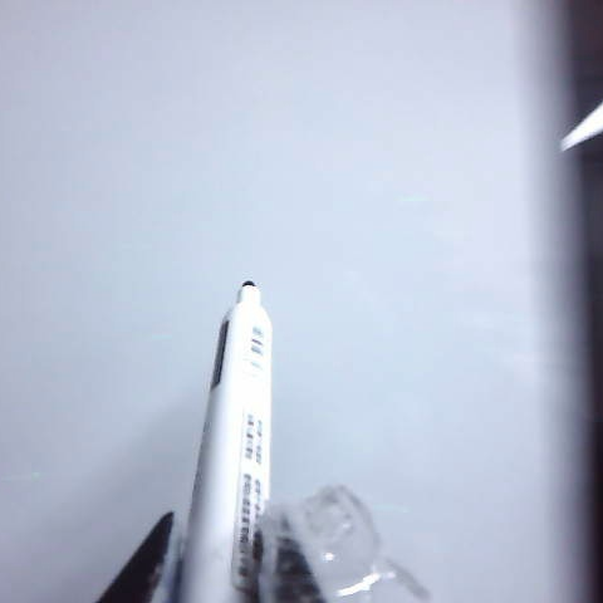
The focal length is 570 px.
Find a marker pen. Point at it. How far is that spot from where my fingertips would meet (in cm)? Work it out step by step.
Where the fingertips would meet: pixel (226, 522), depth: about 9.6 cm
Marker pen: pixel (231, 483), depth: about 10.5 cm
Ahead = object depth - fingertip depth = 10.5 - 9.6 = 0.9 cm
Right of the fingertips: about 0.0 cm
Down from the fingertips: about -0.4 cm
Straight-line distance = sqrt(ahead^2 + right^2 + down^2) = sqrt(0.9^2 + 0.0^2 + (-0.4)^2) = 1.0 cm
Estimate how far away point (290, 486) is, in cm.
29.7
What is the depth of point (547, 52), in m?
0.304
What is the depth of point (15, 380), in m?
0.335
